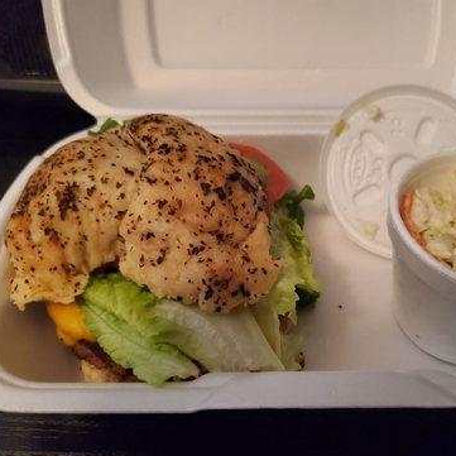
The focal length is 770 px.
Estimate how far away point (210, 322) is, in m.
0.263
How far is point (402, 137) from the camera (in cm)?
34.1
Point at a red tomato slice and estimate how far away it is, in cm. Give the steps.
Location: (274, 173)
Endpoints: (241, 144), (282, 195)
Size in the image = √((282 - 241)² + (195 - 144)²) = 65 px
Real size ≈ 2.8 cm
Depth = focal length × real size / size in the image = 770 × 2.8 / 65 = 33.2 cm
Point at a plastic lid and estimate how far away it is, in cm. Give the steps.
Location: (388, 153)
Endpoints: (331, 212), (445, 95)
Size in the image = √((445 - 331)² + (212 - 95)²) = 163 px
Real size ≈ 7.2 cm
Depth = focal length × real size / size in the image = 770 × 7.2 / 163 = 34.0 cm
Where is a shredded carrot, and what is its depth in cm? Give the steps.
Location: (408, 217)
Endpoints: (402, 195), (422, 246)
Size in the image = √((422 - 402)² + (246 - 195)²) = 55 px
Real size ≈ 2.0 cm
Depth = focal length × real size / size in the image = 770 × 2.0 / 55 = 28.0 cm
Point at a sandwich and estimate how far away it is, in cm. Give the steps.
Location: (164, 254)
Endpoints: (15, 209), (316, 300)
Size in the image = √((316 - 15)² + (300 - 209)²) = 314 px
Real size ≈ 10.7 cm
Depth = focal length × real size / size in the image = 770 × 10.7 / 314 = 26.2 cm
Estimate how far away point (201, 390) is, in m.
0.246
